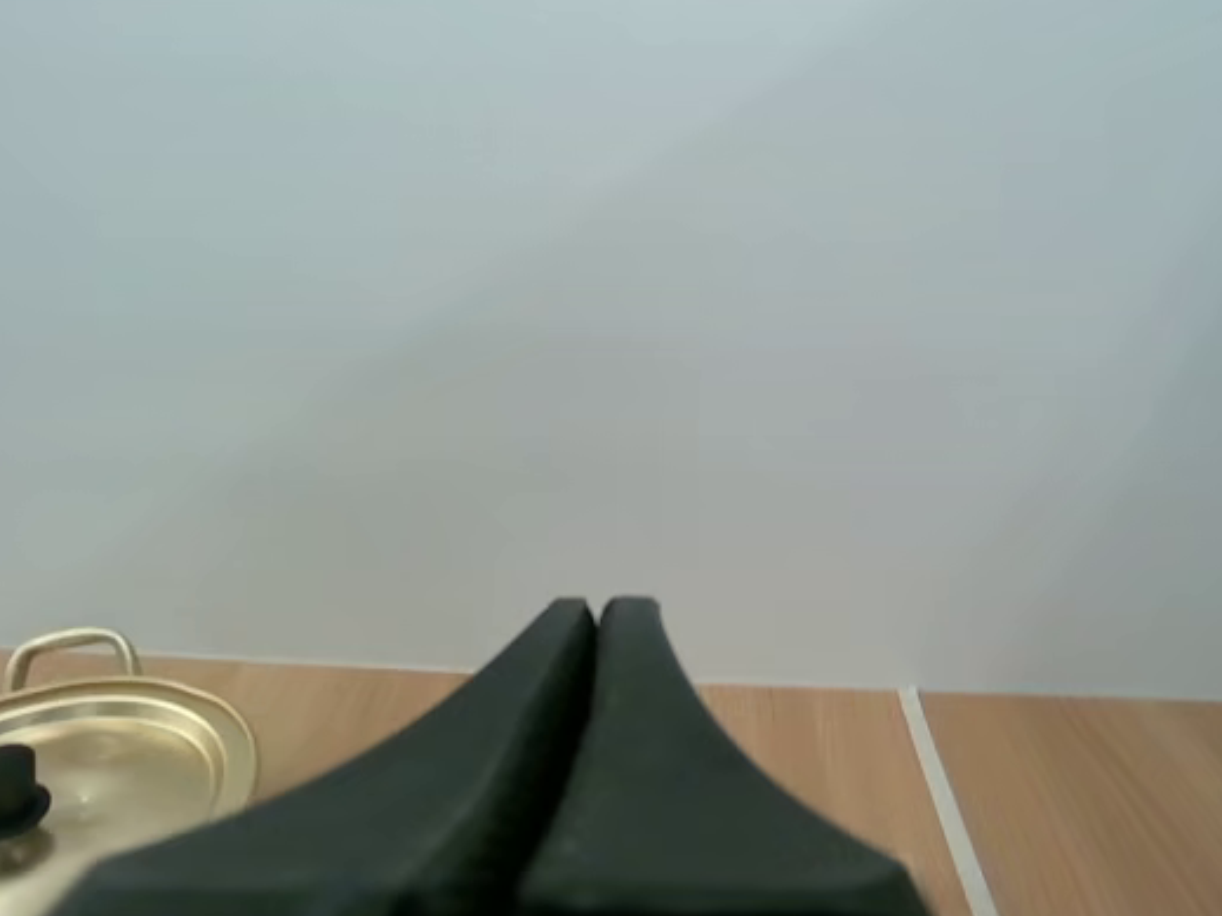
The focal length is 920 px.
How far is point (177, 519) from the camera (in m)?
0.526
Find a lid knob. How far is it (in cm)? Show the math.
Position in the image: (5, 799)
Opposite edges: (3, 745), (3, 839)
Size in the image = 839 - 745 = 94 px
Real size ≈ 3.3 cm
Distance from the camera = focal length · real size / size in the image = 920 · 3.3 / 94 = 32.3 cm
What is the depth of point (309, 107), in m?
0.448
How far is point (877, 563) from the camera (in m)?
0.544
